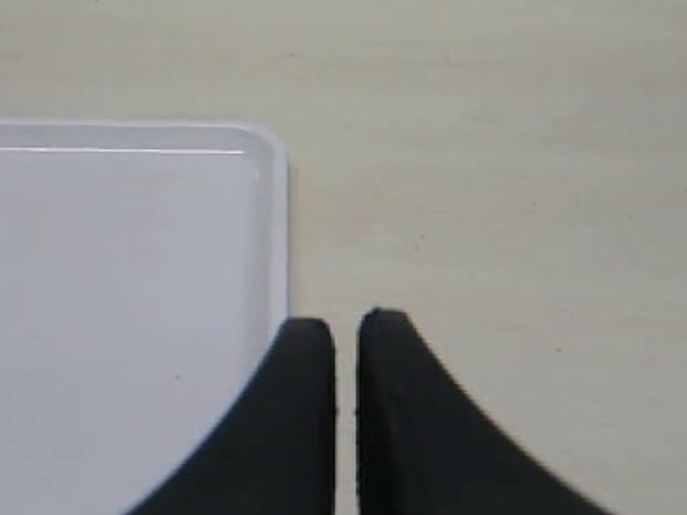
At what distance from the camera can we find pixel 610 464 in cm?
33.9

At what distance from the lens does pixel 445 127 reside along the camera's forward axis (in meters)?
0.501

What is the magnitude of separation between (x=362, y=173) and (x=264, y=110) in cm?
7.9

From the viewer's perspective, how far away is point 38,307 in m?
0.382

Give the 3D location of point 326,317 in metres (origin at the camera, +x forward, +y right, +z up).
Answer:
(0.385, -0.007, -0.024)

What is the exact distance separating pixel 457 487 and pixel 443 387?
0.020m

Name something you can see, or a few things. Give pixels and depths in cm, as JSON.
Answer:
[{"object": "tray", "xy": [10, 336], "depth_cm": 37.0}]

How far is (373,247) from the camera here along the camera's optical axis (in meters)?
0.421

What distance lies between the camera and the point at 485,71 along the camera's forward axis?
0.551 meters

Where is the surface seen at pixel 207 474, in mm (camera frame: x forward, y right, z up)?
(79, -11, -18)

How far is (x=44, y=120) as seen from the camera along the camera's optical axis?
0.477 m

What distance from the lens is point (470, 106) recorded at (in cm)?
51.8

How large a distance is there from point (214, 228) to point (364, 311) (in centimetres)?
8.5

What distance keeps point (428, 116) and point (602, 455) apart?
0.743ft

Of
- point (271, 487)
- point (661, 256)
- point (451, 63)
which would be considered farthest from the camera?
point (451, 63)

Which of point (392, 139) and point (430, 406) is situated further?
point (392, 139)

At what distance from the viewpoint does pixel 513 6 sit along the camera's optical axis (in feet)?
2.041

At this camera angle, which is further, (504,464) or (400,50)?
(400,50)
